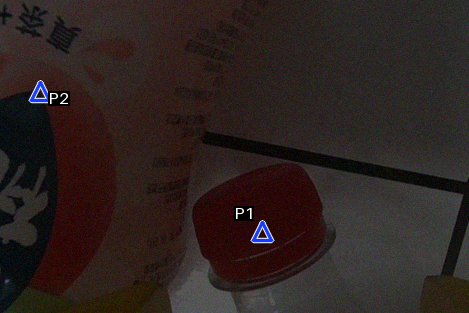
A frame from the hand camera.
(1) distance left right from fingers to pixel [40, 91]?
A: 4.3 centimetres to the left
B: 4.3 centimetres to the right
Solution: A: 4.3 centimetres to the left
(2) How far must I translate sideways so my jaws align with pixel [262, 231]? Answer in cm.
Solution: 0.7 centimetres to the left.
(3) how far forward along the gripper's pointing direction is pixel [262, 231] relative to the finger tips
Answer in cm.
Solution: 0.7 centimetres.
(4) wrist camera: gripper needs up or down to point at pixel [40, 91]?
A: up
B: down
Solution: A: up
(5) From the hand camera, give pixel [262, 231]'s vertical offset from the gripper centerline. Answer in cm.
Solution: 1.3 centimetres up.
